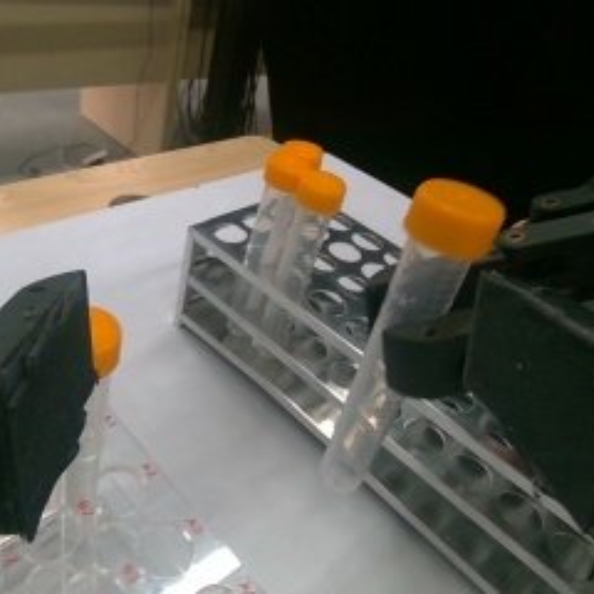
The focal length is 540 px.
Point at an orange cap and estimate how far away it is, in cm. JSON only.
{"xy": [456, 216], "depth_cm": 11.9}
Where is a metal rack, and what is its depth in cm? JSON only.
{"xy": [454, 478], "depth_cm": 22.6}
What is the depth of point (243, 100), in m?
1.565
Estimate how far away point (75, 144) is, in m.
2.118
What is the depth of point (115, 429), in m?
0.188
